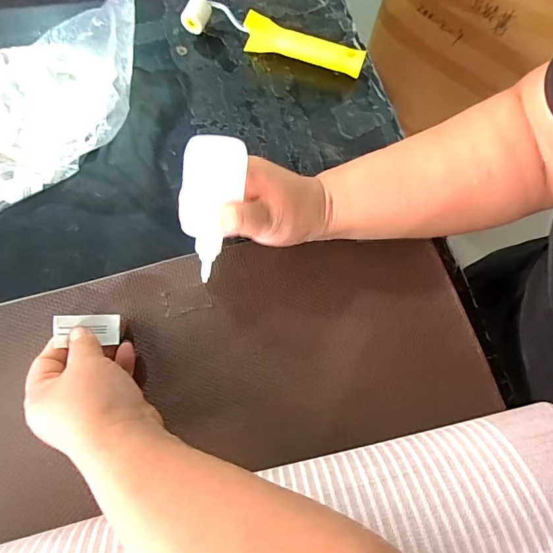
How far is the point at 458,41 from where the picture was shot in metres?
0.809

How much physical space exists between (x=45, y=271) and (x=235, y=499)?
0.913ft

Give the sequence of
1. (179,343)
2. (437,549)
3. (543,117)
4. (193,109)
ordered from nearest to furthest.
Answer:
(437,549) → (543,117) → (179,343) → (193,109)

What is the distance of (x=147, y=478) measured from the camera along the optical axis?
0.219 m

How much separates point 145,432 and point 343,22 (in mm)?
475

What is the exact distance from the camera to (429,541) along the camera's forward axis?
24.4 cm

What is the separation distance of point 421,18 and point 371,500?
92.7 cm

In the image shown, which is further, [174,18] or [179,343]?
[174,18]

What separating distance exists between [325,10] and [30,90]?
340 millimetres

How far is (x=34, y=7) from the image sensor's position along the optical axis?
460 millimetres

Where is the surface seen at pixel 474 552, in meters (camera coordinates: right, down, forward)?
(0.113, 0.158, 0.240)

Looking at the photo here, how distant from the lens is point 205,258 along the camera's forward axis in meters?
0.330

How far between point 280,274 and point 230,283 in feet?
0.148

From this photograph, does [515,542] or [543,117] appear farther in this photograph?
[543,117]

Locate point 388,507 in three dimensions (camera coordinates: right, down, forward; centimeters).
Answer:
(6.9, 14.4, 25.9)

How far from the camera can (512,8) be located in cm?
70.7

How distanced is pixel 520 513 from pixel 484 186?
0.218 m

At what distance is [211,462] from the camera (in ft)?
0.774

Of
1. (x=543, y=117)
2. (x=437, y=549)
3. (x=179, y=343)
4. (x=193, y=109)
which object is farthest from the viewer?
(x=193, y=109)

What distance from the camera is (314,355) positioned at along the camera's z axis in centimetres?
34.9

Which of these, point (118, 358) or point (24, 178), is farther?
point (24, 178)

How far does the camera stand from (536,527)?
24.5 cm

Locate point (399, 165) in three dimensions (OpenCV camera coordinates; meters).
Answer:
(0.098, -0.089, 0.321)
